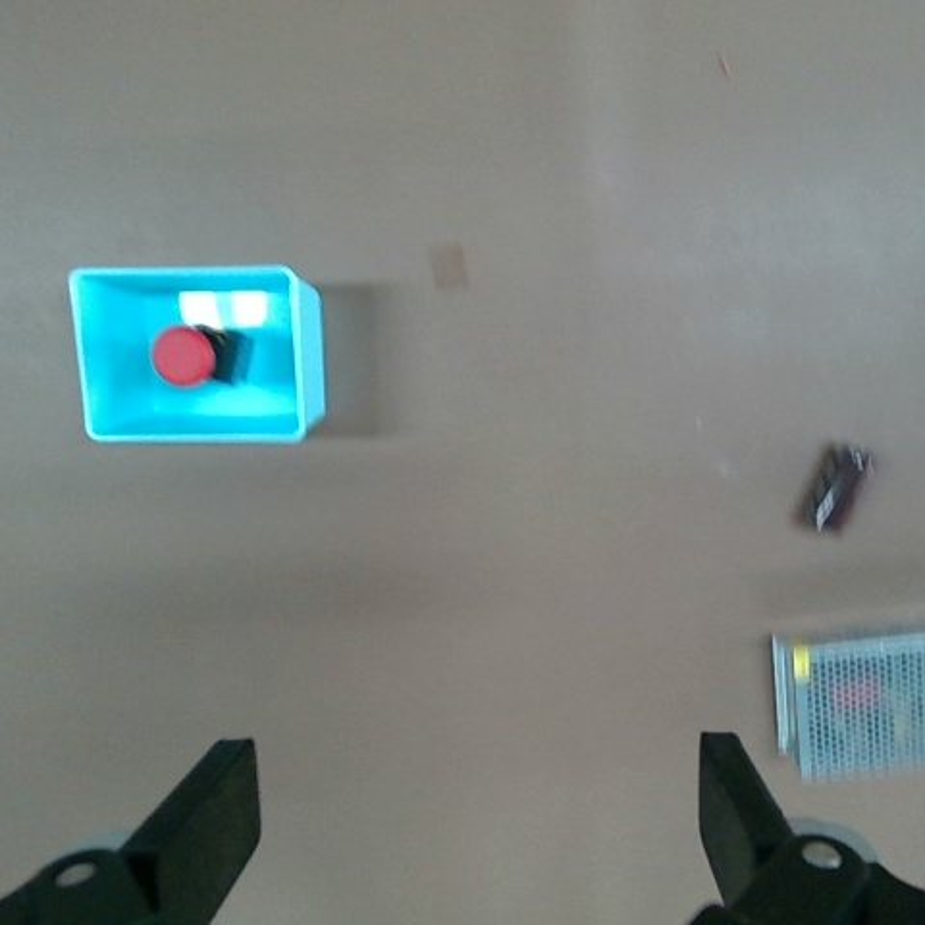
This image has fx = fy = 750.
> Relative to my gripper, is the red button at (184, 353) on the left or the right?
left
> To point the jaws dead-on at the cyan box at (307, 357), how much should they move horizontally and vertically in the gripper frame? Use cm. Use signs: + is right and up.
-13.7, 10.8
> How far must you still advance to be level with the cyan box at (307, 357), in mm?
336
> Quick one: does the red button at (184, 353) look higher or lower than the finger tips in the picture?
higher
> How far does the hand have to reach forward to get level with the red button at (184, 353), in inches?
12.2
